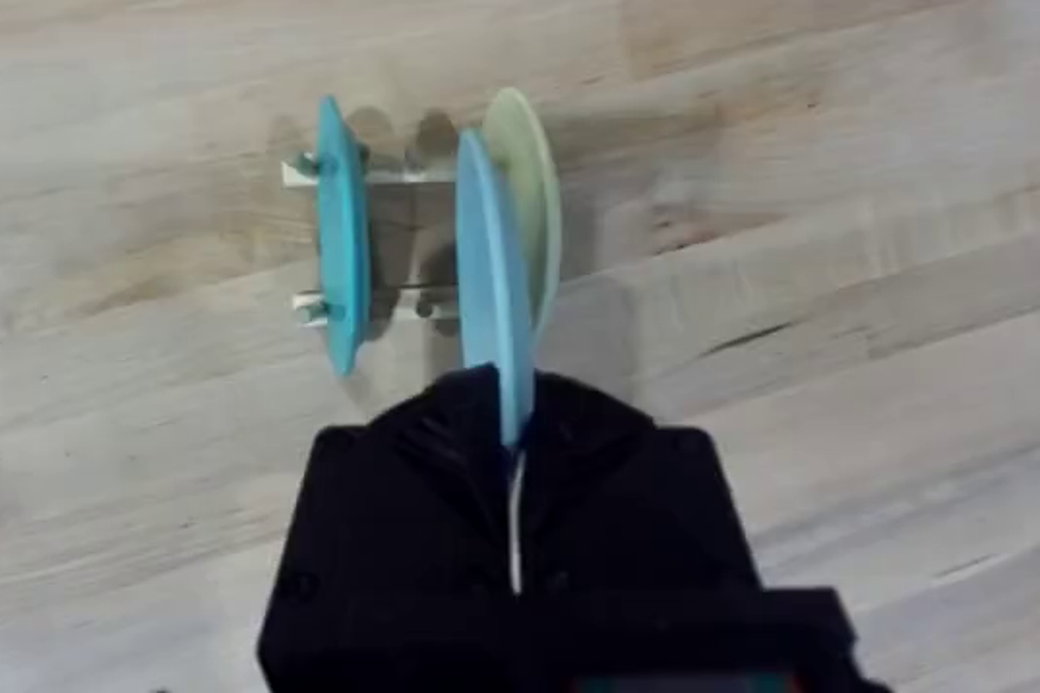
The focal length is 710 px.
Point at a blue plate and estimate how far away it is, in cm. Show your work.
Position in the image: (339, 169)
Edges: (337, 106), (350, 369)
Span in pixels = √((350 - 337)² + (369 - 106)²) = 263 px
Actual span ≈ 10.0 cm
Distance = focal length × actual span / span in pixels = 710 × 10.0 / 263 = 27.0 cm
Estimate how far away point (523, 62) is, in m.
0.363
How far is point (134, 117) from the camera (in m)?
0.341
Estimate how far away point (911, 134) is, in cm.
39.5
